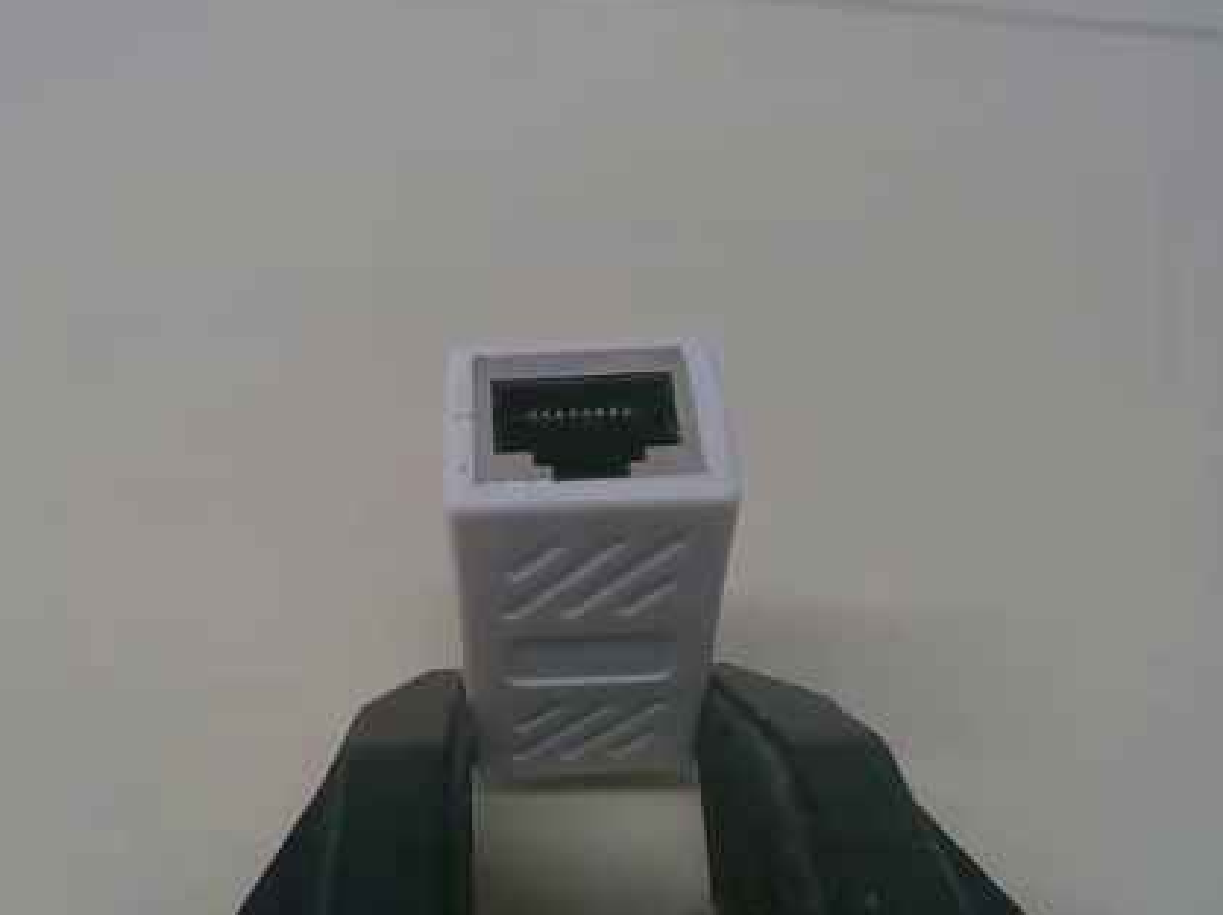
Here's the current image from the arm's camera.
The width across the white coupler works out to 0.020 m.
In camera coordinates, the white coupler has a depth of 0.084 m.
